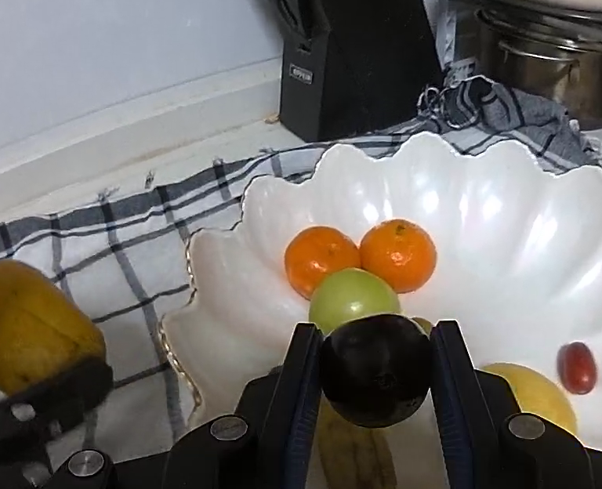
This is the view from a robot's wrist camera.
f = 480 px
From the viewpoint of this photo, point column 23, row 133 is 43 cm away.
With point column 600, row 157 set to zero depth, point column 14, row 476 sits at -30 cm.
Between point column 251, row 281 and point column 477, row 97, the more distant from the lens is point column 477, row 97.
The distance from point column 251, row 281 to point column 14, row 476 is 19 cm.
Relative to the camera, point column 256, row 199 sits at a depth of 30 cm.
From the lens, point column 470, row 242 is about 31 cm away.
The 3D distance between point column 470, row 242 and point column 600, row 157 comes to 21 cm.
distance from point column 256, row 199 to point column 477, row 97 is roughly 28 cm
